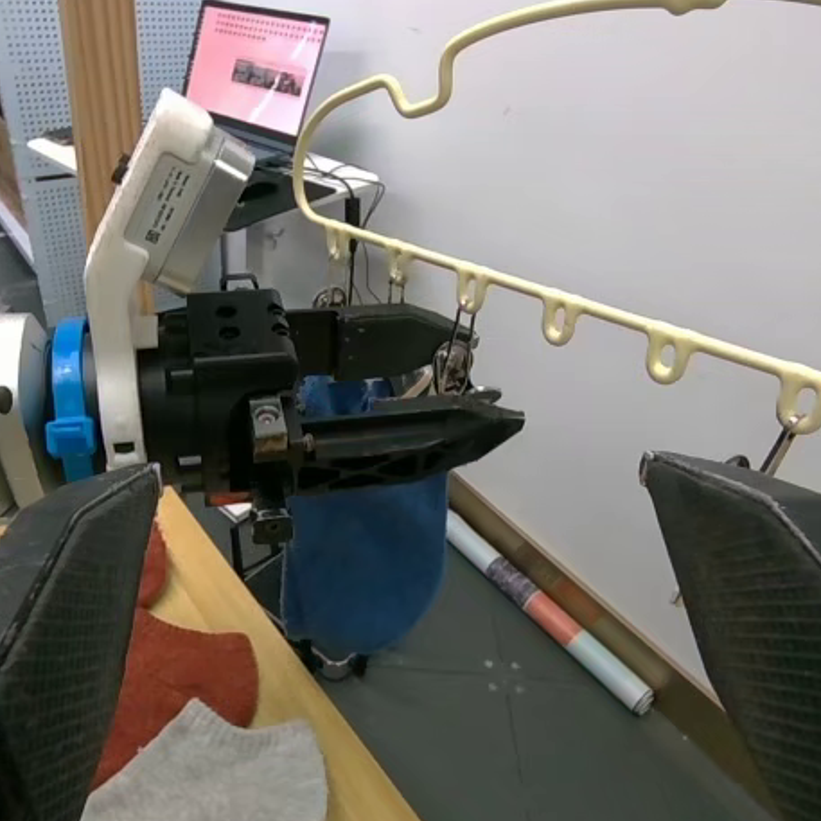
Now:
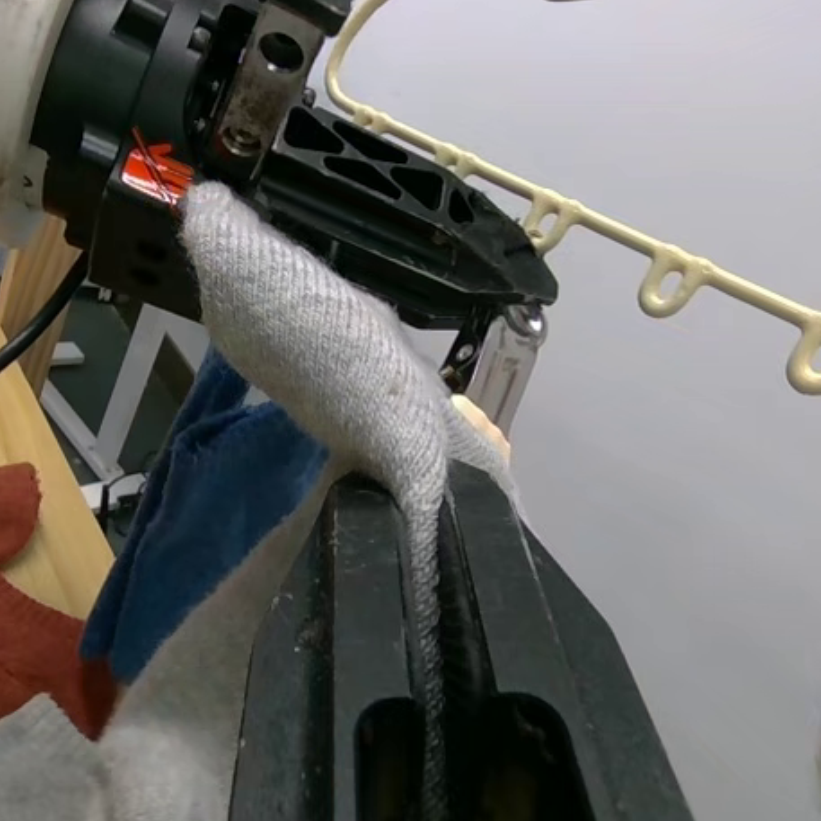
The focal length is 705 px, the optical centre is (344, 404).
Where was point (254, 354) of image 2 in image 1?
moved
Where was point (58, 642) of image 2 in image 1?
[202, 654]
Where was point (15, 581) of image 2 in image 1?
[163, 612]
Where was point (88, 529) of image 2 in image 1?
[212, 554]
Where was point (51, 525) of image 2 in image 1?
[182, 560]
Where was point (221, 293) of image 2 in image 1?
moved
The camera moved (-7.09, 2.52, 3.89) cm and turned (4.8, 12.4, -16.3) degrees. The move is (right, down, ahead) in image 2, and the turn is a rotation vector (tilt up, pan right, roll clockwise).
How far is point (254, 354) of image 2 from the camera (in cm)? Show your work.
In image 1: it moved, so can't triangulate
Depth ≈ 8.9 cm
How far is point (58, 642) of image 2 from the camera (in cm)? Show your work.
In image 1: (202, 654)
Lens distortion: small
With the camera's turn undone = (202, 654) rotated by (-4.8, -12.4, 16.3) degrees = (-57, 667)
Disparity in x = -57 - 58 = -115 px
Pixels from centre = -57 - 344 = -401 px
Depth = (focal length × move right - pixels from centre × move ahead) / disparity = (705 × (-7.09) - (-401) × 3.89) / (-115) = (-4998.45 - (-1559.89)) / (-115) = -3438.56 / (-115) = 29.9 cm
